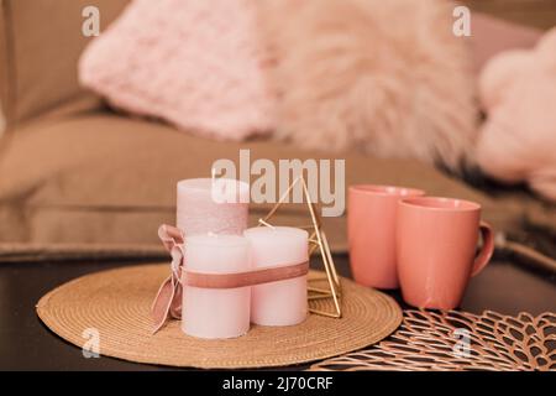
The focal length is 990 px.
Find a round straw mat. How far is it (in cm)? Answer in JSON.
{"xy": [178, 349], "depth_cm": 91.4}
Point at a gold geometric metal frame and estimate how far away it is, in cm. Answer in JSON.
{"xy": [313, 246], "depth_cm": 115.7}
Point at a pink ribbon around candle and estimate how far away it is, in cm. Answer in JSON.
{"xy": [205, 280], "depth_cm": 93.2}
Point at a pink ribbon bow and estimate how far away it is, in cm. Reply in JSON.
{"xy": [173, 281], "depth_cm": 97.9}
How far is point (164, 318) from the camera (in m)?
0.97
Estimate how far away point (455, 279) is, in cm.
107.5
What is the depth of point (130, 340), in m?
0.93
